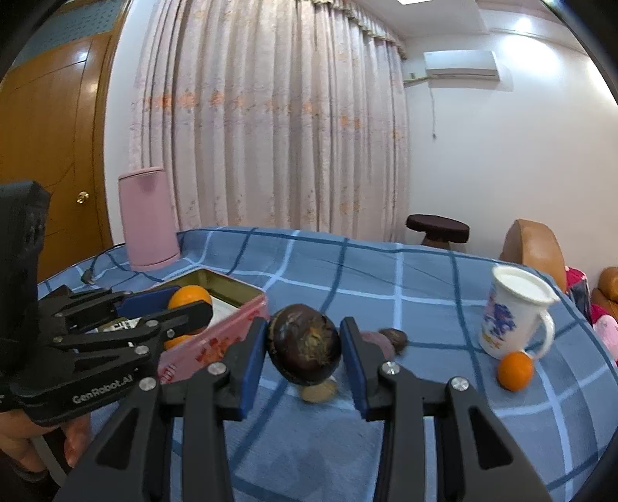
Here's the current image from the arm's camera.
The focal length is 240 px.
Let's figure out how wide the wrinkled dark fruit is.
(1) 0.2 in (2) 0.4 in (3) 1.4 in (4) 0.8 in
(3) 1.4 in
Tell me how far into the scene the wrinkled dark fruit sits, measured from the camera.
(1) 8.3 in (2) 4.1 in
(2) 4.1 in
